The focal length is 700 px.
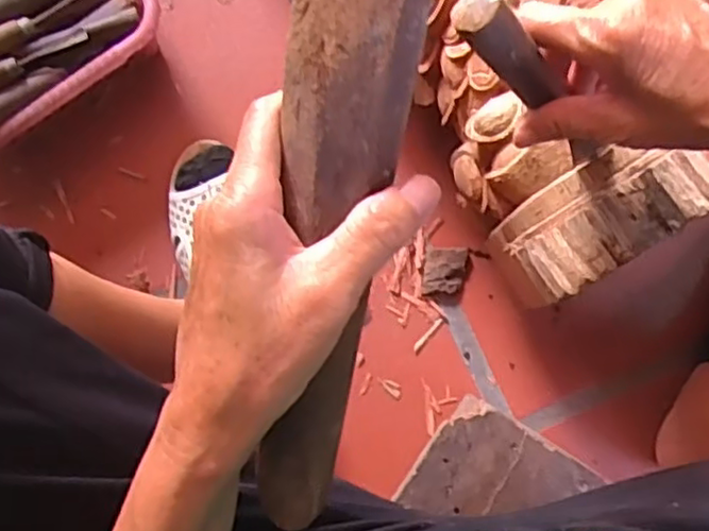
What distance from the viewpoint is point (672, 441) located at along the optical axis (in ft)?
1.871

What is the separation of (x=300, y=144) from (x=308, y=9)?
0.155 ft

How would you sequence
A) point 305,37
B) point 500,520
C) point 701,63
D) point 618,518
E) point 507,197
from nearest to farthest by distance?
point 305,37 → point 701,63 → point 618,518 → point 500,520 → point 507,197

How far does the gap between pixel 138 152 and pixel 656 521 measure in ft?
1.732

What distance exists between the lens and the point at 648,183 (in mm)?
421

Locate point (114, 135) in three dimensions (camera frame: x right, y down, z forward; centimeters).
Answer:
(-22.7, -12.3, 66.2)

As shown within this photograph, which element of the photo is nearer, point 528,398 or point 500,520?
point 500,520

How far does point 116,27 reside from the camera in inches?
24.06

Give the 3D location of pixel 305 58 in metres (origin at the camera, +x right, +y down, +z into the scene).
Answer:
(-0.017, -0.073, 0.248)

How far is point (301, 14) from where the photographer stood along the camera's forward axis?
24.6 centimetres

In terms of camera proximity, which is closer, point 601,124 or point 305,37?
point 305,37

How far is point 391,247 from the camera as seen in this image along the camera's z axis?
9.98 inches

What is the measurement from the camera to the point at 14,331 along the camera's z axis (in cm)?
29.6

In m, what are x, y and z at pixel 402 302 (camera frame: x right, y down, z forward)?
(0.044, 0.034, 0.640)

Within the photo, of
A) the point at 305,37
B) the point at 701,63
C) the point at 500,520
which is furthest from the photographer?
the point at 500,520

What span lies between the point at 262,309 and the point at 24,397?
12.3cm

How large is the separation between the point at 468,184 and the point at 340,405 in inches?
10.04

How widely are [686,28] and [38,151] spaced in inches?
22.48

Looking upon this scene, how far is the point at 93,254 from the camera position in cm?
66.8

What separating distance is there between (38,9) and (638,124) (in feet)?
1.686

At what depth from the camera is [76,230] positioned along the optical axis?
67.5 cm

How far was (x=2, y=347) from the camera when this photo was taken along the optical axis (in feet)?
0.949

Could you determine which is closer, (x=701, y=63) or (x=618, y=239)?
(x=701, y=63)
